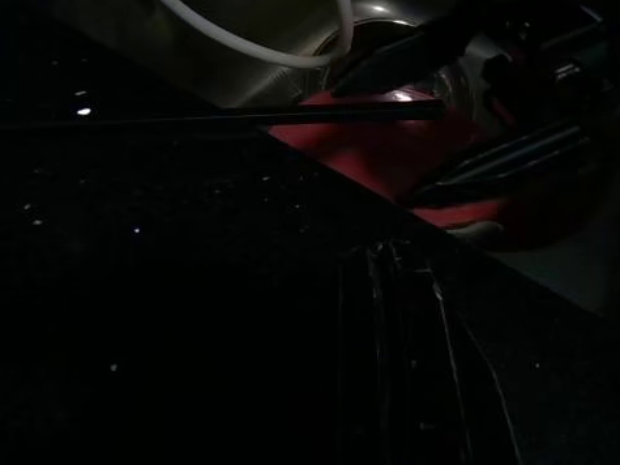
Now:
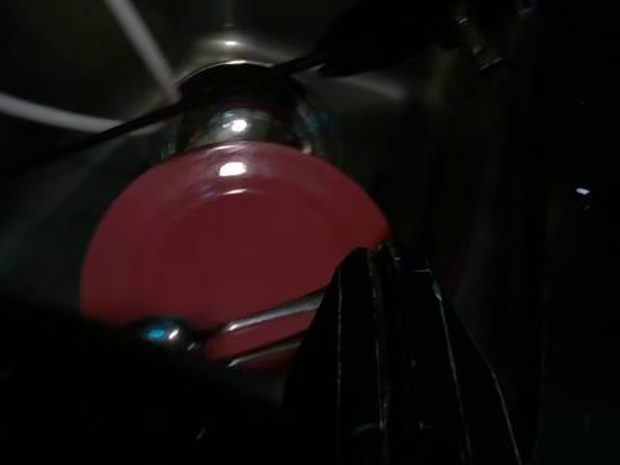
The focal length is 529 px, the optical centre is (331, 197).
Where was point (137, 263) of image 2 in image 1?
hidden
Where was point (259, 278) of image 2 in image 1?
hidden
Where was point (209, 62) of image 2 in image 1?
[363, 18]
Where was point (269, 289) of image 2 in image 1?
hidden
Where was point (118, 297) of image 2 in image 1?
hidden
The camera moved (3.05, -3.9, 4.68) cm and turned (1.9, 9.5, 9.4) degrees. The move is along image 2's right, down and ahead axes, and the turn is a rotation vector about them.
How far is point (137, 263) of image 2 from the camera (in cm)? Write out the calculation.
Same point in image 1: hidden, so can't triangulate
Depth by eye ≈ 35.2 cm
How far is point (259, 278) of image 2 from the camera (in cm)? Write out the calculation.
Same point in image 1: hidden, so can't triangulate
Depth by eye ≈ 36.5 cm
